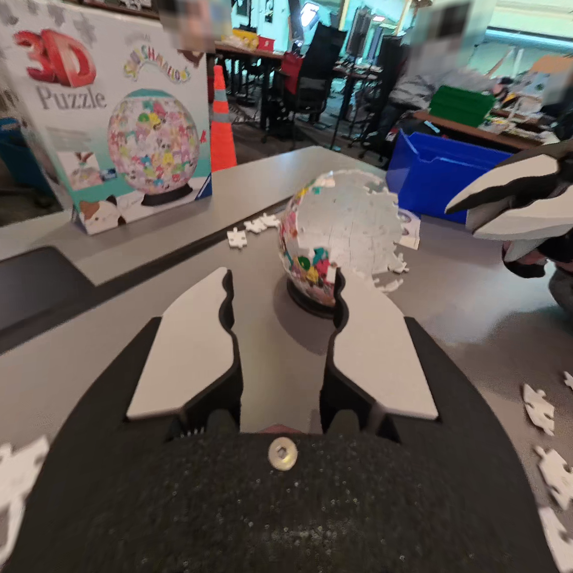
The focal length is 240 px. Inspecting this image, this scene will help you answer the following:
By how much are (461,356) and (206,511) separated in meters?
0.287

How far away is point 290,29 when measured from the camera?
3.064 m

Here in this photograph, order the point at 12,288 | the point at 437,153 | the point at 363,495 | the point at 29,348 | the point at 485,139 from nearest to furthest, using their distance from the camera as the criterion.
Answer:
1. the point at 363,495
2. the point at 29,348
3. the point at 12,288
4. the point at 437,153
5. the point at 485,139

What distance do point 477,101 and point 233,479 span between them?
5.943 feet

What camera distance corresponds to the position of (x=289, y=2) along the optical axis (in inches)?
114.78

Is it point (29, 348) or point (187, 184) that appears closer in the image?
point (29, 348)

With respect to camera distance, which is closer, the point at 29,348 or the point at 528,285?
the point at 29,348

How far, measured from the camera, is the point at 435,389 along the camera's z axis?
65mm

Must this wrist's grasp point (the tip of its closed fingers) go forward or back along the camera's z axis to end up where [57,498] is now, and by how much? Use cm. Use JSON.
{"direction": "back", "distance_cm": 9.7}

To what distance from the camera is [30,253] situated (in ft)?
0.840

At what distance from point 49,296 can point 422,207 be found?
0.579m

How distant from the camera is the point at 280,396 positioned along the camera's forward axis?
0.633ft

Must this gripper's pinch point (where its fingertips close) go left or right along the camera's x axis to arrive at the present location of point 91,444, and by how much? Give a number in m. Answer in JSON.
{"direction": "left", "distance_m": 0.042}

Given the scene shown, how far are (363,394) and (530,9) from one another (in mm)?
7457

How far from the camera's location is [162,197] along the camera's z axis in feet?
1.117

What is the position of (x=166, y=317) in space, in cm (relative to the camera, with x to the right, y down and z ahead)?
(-4.5, 1.2, 9.0)

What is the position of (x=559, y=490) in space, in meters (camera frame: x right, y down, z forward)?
(0.198, 0.148, 0.174)

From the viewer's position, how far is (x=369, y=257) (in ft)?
0.749

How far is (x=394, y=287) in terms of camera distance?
0.221 metres

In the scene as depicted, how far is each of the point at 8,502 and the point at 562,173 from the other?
43.7 cm

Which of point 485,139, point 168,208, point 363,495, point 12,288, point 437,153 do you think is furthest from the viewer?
point 485,139

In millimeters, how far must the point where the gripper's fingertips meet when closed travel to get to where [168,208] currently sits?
297

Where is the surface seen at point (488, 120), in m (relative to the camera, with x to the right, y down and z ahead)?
(1.269, -1.041, 1.507)

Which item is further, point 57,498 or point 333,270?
point 333,270

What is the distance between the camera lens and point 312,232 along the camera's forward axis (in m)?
0.203

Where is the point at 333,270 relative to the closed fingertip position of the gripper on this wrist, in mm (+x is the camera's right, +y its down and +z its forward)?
(38, -3, 48)

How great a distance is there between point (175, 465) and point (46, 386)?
0.198 m
